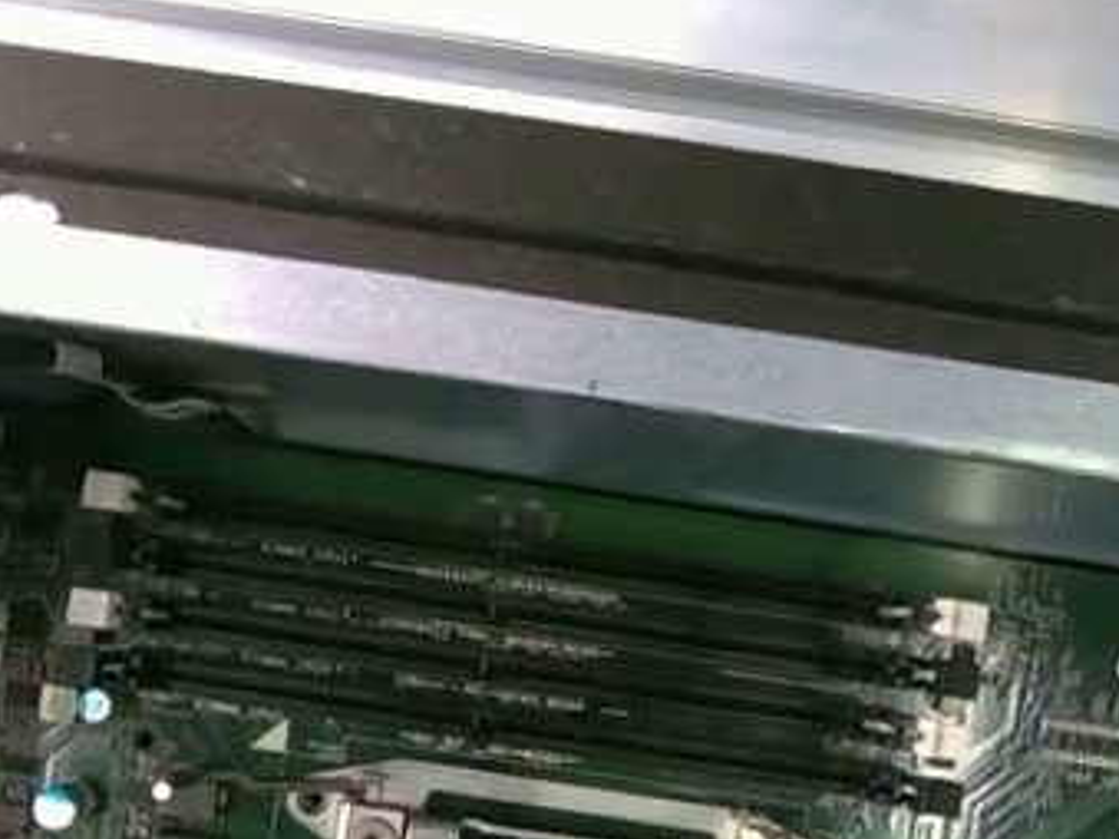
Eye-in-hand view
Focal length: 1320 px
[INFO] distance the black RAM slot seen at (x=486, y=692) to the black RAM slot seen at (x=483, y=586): 0.019 m
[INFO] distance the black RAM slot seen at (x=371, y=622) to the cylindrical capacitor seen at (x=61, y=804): 0.064 m
